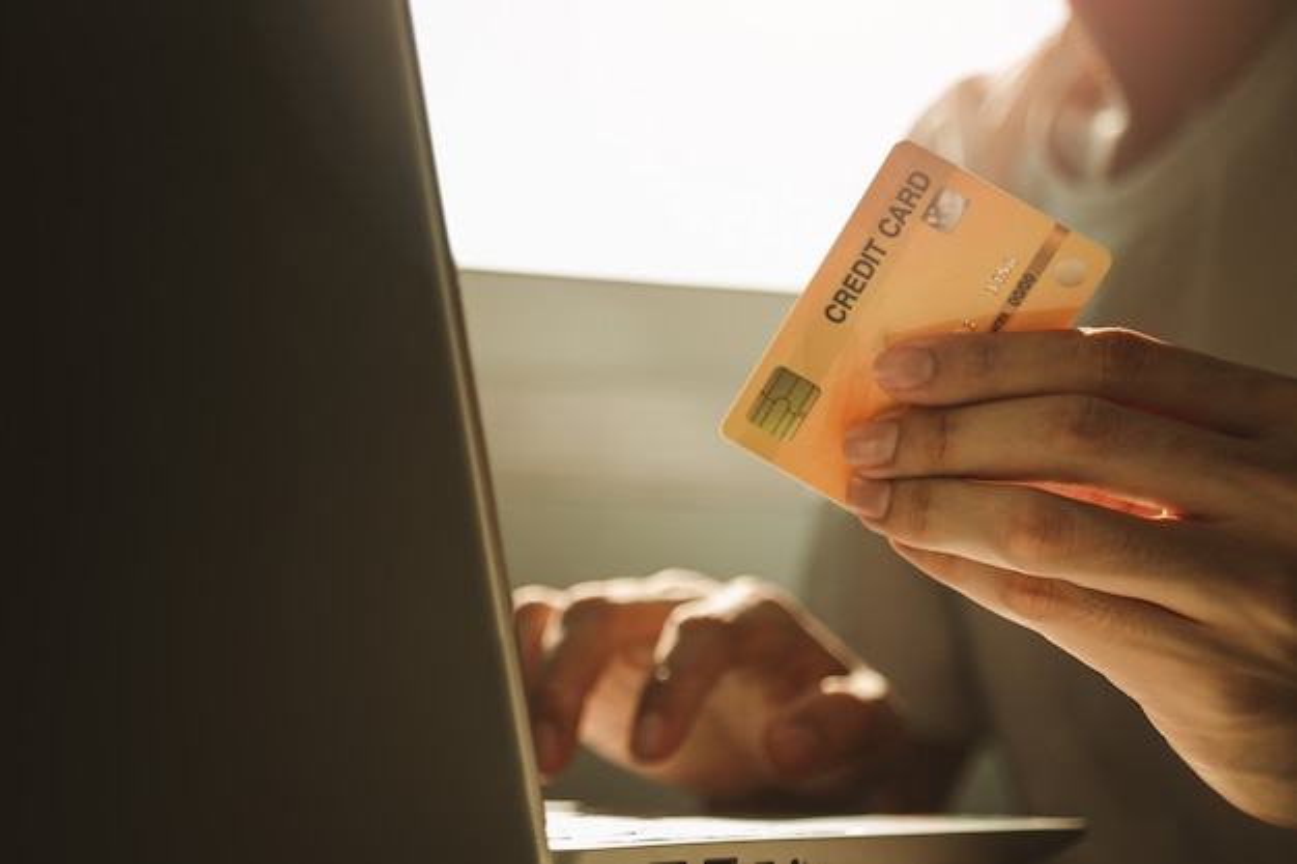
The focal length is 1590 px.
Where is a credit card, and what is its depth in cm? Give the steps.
Location: (904, 295)
Edge pixels: (730, 440), (1032, 208)
Size in pixels = sqrt((1032 - 730)^2 + (440 - 208)^2) = 381 px
Physical size: about 8.7 cm
Depth = focal length * physical size / size in pixels = 1590 * 8.7 / 381 = 36.3 cm
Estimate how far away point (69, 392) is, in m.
0.25
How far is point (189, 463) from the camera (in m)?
0.25
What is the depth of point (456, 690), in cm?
26.0
